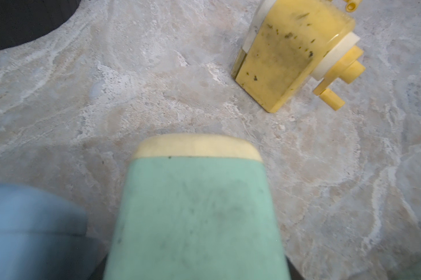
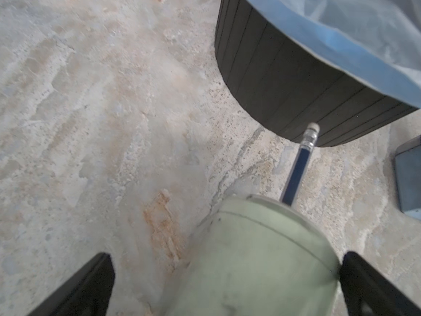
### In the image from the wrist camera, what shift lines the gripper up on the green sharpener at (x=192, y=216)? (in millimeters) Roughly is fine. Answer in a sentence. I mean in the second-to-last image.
You'd go 1 mm to the left and 38 mm up.

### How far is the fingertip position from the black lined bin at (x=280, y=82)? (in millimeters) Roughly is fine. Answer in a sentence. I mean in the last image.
I estimate 110 mm.

